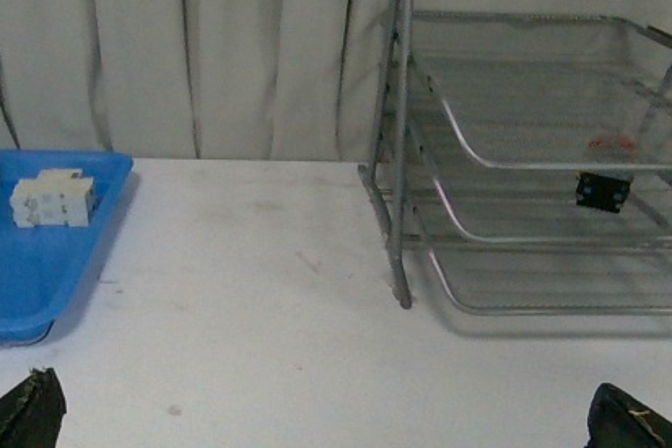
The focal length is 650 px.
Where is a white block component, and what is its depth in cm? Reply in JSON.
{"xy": [56, 197], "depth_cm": 65.0}
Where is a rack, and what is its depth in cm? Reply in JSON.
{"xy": [645, 121], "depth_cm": 61.1}
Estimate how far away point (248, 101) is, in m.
0.725
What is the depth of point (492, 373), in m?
0.477
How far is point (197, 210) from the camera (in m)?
0.686
